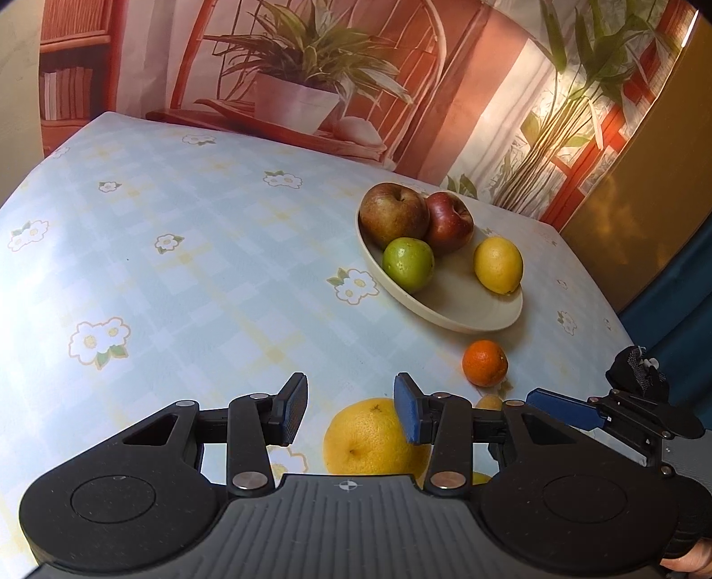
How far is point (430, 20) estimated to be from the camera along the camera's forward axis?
39.1cm

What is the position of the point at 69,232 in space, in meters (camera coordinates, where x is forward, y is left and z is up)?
(0.207, 0.244, 0.051)

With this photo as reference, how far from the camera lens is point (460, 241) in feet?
1.054

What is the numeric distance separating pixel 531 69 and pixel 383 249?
0.492 meters

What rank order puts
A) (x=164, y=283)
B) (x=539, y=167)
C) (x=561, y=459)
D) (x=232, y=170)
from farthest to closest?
(x=539, y=167) > (x=232, y=170) > (x=164, y=283) > (x=561, y=459)

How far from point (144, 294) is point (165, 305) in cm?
2.0

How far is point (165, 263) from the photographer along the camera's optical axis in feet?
0.756

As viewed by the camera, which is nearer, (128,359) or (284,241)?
(128,359)

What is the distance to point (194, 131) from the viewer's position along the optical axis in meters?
0.382

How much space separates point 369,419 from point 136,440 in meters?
0.102

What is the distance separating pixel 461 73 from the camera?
46.9cm

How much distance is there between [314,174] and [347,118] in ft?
0.634

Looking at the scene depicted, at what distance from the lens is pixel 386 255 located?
0.279 metres

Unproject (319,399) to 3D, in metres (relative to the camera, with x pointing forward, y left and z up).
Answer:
(0.207, 0.023, -0.070)

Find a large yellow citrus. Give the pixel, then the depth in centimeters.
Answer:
[371,440], 14.0 centimeters

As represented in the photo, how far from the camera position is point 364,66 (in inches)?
17.68

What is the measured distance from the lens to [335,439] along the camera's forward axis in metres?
0.146

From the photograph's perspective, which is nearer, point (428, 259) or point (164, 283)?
point (164, 283)
